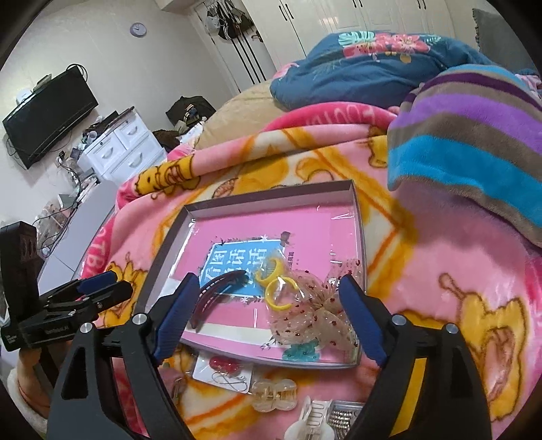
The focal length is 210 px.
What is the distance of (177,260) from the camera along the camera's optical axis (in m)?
0.339

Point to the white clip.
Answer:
(310, 425)

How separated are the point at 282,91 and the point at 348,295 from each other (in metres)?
0.688

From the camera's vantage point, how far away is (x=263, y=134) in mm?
407

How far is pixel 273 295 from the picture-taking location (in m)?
0.216

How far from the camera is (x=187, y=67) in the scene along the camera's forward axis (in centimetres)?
197.6

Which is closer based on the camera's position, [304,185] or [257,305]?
[257,305]

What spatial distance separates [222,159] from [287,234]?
0.810 feet

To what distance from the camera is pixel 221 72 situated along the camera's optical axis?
2609 millimetres

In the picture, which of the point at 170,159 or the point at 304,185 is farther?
the point at 170,159

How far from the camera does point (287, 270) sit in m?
0.230

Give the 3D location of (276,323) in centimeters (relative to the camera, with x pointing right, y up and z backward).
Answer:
(0.8, -10.0, -19.1)

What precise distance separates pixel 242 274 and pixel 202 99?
2266 mm

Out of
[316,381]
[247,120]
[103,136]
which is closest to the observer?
[316,381]

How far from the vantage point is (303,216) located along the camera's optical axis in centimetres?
30.2

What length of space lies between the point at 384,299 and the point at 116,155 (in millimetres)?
1584

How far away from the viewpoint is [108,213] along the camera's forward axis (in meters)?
1.007

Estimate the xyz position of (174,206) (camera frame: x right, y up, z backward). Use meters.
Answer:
(-0.229, 0.040, -0.468)
